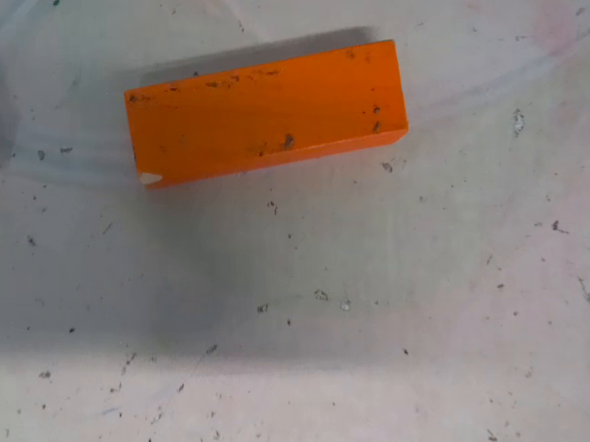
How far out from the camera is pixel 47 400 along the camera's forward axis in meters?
0.145

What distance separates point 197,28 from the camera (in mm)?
167

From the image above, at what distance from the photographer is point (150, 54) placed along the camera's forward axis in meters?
0.163

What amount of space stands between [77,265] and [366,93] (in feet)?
0.367

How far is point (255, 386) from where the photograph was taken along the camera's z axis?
0.513 ft

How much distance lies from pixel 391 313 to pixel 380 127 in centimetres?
5.9

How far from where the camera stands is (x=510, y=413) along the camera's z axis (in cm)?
16.8

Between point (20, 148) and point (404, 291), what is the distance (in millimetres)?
144

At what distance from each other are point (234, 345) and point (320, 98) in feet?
0.271

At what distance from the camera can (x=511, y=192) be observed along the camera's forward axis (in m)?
0.176

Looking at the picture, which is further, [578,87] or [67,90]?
[578,87]

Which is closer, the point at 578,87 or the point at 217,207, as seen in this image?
the point at 217,207

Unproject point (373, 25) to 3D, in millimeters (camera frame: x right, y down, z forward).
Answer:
(25, -63, 176)

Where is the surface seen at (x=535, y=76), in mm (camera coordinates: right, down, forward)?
(81, -45, 182)

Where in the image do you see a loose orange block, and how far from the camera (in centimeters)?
(264, 112), 15.4 centimeters

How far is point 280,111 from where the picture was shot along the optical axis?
155mm

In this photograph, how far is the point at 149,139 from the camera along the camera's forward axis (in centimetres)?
14.7
